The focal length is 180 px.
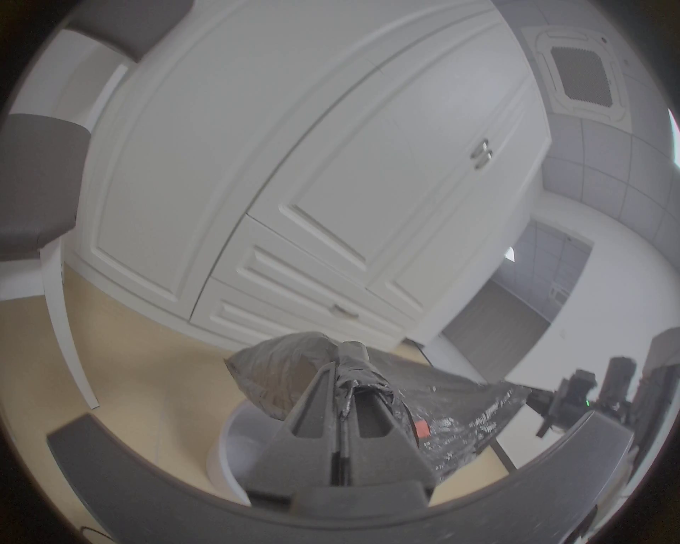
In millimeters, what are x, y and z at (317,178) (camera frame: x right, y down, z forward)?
(-48, -203, 368)

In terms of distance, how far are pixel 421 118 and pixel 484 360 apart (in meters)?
6.151

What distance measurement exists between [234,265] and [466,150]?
0.735 meters

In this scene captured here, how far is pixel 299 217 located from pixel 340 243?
124 mm

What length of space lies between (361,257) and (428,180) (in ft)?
0.948

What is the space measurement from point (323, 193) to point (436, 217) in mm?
363

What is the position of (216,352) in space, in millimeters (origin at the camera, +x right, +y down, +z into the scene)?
(-404, 260, 503)

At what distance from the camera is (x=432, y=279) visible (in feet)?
2.187

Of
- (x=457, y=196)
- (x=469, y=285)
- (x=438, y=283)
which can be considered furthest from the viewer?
(x=469, y=285)

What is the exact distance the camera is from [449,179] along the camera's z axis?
464mm

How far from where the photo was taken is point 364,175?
0.394 m

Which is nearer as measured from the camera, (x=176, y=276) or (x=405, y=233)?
(x=176, y=276)

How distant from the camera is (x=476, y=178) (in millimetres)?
490

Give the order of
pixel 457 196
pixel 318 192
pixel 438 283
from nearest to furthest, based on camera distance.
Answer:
pixel 318 192, pixel 457 196, pixel 438 283

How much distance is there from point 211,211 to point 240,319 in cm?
30.9

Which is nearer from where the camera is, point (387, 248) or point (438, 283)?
point (387, 248)

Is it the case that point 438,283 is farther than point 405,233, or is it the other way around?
point 438,283

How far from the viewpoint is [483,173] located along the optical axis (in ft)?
1.598

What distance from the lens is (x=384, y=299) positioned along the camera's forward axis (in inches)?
24.72

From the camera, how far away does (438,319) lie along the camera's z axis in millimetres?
1953

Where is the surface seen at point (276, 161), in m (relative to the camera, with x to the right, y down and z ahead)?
(-0.128, -0.223, 0.323)

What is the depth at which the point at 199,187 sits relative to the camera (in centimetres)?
29.6

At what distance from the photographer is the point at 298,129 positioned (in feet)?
0.994
